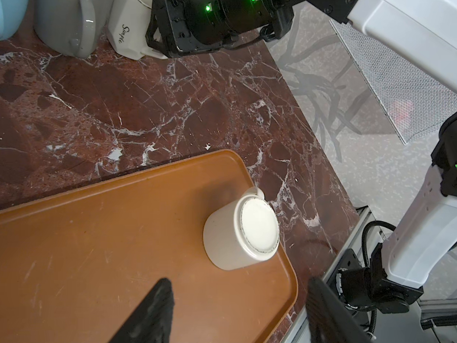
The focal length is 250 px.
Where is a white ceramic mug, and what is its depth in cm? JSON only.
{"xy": [242, 231], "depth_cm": 30.7}
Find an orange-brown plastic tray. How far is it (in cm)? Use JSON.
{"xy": [40, 275], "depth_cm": 23.6}
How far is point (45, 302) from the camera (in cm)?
23.0
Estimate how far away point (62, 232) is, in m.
0.260
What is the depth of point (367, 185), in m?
0.745
